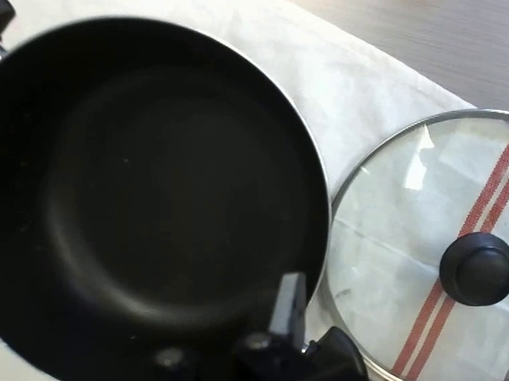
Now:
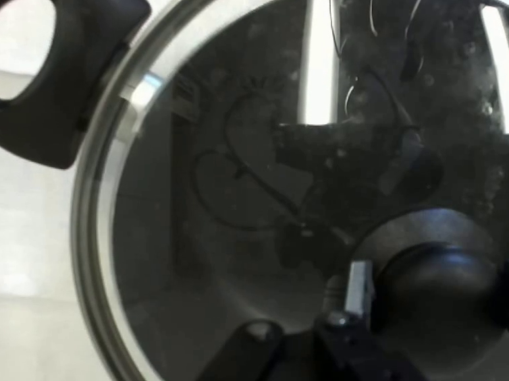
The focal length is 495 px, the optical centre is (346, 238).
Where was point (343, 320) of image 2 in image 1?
on the gripper
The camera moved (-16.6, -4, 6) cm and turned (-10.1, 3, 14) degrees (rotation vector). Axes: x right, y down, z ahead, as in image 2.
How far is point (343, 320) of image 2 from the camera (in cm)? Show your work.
In image 1: it moves with the camera, so can't triangulate
Depth ≈ 12.3 cm
